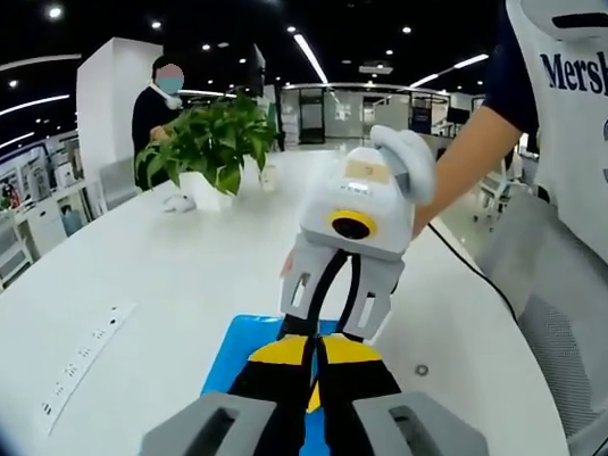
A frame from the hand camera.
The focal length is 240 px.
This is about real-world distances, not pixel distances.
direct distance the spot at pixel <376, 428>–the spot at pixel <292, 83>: 6.65 m
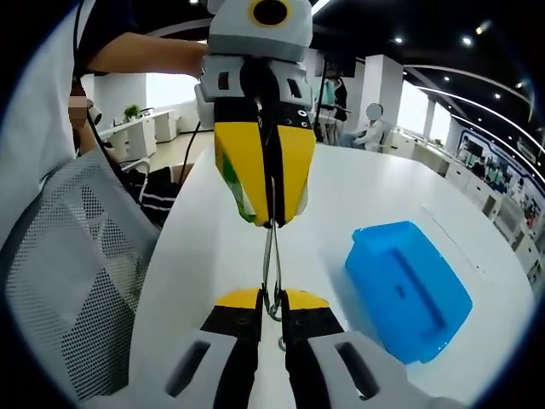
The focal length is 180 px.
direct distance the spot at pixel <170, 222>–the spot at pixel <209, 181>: 0.15 m
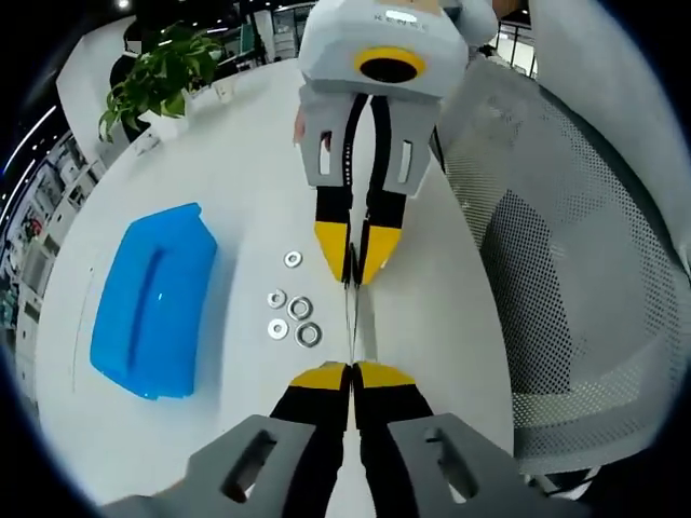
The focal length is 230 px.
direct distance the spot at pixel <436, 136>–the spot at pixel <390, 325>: 0.28 m
